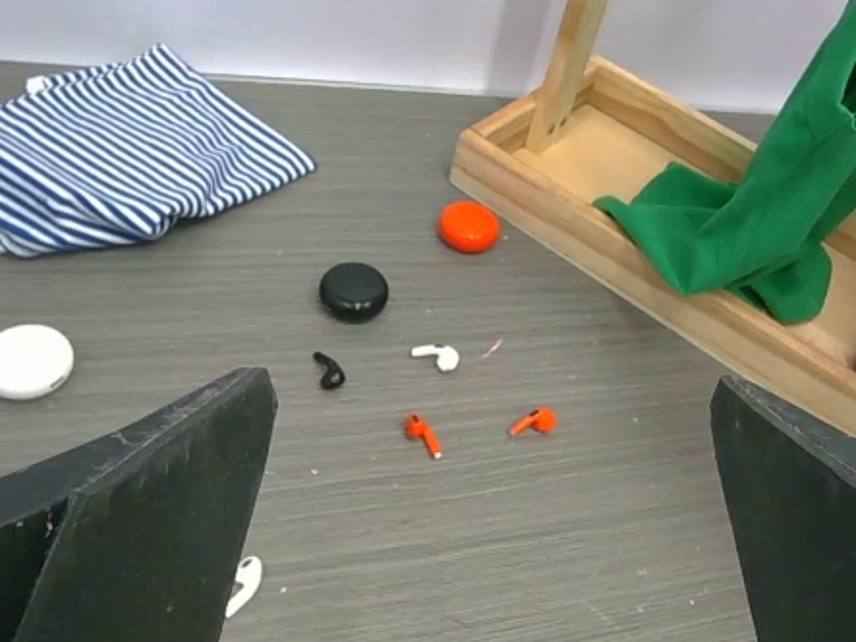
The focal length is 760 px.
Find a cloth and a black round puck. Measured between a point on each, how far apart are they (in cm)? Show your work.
Cloth: at (120, 151), depth ≈ 56.2 cm
Black round puck: at (352, 289), depth ≈ 53.3 cm
Offset in the image plane ≈ 20.7 cm
Depth offset = 56.2 - 53.3 = 2.9 cm
Straight-line distance = sqrt(offset in the image plane^2 + depth offset^2) = sqrt(20.7^2 + 2.9^2) = 20.9 cm
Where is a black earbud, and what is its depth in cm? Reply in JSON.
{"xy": [335, 376], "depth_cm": 49.6}
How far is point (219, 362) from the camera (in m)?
0.489
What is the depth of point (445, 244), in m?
0.614
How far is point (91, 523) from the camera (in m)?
0.083
